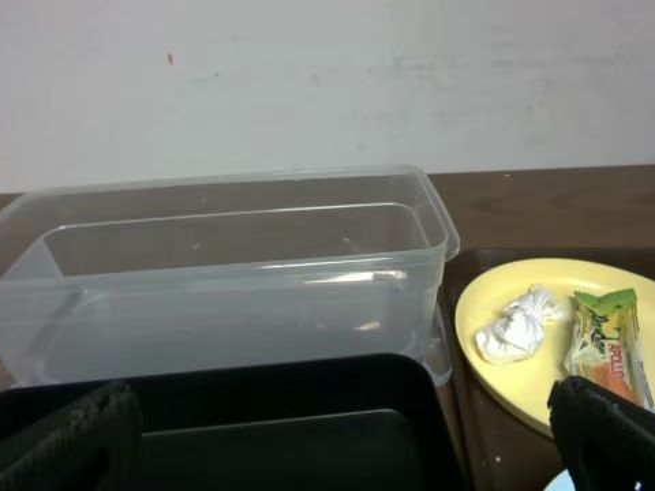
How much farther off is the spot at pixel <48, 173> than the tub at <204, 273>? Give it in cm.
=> Depth difference is 35.0 cm.
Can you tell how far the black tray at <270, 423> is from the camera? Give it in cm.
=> I'd estimate 27.9 cm.
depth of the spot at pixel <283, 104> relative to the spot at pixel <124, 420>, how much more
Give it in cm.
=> About 45.9 cm.
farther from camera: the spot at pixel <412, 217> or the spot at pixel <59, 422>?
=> The spot at pixel <412, 217> lies farther out.
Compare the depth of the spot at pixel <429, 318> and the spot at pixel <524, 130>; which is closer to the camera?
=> Pretty sure it's the spot at pixel <429, 318>.
